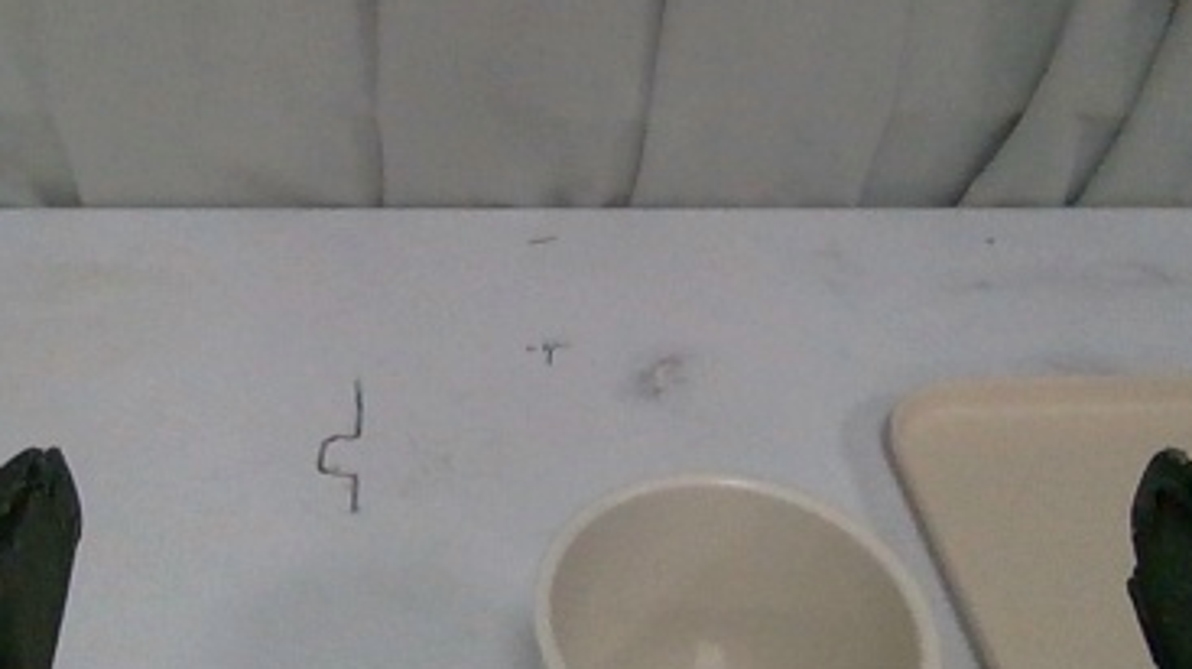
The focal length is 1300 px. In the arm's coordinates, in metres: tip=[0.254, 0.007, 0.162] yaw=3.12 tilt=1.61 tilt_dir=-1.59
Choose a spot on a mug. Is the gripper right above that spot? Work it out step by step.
Mug: at (738, 647)
Spot straight below the gripper: below the image
Gap right in the image ≈ 0.079 m
Gap up in the image ≈ 0.195 m
Image right, in the arm's axes = (cos(yaw), sin(yaw)) = (cos(3.12), sin(3.12)) = (-1.000, 0.022)
Image up, in the arm's axes = (-sin(yaw), cos(yaw)) = (-0.022, -1.000)
Move = gap right · image right + gap up · image up = 0.079 · (-1.000, 0.022) + 0.195 · (-0.022, -1.000) = (-0.083, -0.193) m
Goal = tip + move = (0.254, 0.007) + (-0.083, -0.193) = (0.171, -0.186) m
Length of the move = √((-0.083)² + (-0.193)²) = 0.210 m
Lined up (within 0.02 m)? 0.210 ≥ 0.02, so no
